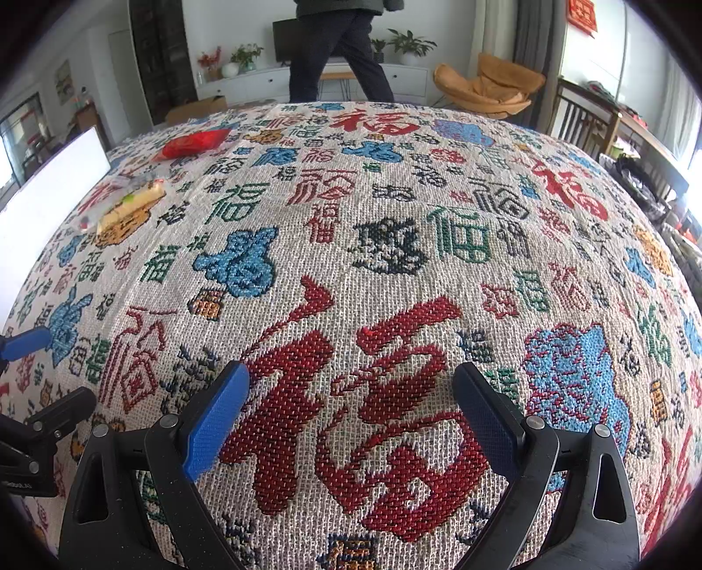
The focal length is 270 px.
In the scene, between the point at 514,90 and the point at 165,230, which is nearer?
the point at 165,230

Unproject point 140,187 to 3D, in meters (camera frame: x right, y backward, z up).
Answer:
(-0.219, -0.209, 0.109)

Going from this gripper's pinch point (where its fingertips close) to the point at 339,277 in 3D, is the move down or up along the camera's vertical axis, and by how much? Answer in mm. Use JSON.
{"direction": "up", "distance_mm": 44}

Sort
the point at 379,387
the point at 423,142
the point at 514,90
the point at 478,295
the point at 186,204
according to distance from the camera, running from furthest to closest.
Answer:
the point at 514,90
the point at 423,142
the point at 186,204
the point at 478,295
the point at 379,387

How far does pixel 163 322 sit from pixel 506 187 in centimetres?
29.1

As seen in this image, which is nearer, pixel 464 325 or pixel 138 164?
pixel 464 325

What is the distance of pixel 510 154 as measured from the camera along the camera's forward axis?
266 millimetres

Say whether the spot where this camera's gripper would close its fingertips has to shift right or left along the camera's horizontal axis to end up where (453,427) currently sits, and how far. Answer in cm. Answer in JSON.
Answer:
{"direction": "right", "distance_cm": 4.3}

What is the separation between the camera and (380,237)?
0.165 meters

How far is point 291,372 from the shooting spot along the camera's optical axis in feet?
0.376

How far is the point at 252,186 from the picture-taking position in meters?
0.210

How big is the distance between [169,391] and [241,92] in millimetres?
2987

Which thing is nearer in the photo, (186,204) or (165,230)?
(165,230)

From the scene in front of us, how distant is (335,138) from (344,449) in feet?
0.963

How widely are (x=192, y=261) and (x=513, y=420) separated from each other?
0.188m

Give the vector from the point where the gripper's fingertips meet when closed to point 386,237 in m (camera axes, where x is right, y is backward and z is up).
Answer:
(0.023, -0.036, 0.069)

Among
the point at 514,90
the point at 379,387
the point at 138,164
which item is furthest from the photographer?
the point at 514,90

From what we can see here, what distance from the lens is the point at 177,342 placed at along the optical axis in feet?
0.395

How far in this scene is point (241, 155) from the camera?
0.840 ft

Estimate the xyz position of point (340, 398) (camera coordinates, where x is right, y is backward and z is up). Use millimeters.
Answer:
(-3, -108, -46)

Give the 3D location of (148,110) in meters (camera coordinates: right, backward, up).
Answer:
(-2.402, -2.028, 2.160)

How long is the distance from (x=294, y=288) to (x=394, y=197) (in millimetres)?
108

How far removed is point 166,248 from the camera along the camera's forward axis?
0.552 feet

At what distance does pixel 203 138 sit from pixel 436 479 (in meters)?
0.373

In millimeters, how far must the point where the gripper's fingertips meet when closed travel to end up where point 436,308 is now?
53

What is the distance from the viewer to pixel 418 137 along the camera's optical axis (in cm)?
27.6

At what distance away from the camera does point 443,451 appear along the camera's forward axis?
0.299ft
